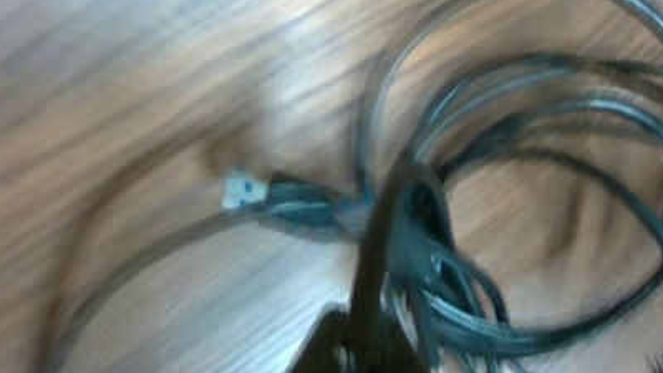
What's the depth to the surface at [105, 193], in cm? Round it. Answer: Roughly 16 cm from the viewpoint.
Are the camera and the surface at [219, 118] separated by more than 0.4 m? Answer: no
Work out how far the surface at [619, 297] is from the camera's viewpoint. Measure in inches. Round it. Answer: Maybe 9 in.
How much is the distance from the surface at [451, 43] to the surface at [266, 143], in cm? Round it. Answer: The distance is about 7 cm.
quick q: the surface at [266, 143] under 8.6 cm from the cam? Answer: no
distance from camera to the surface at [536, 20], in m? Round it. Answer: The depth is 0.19 m.
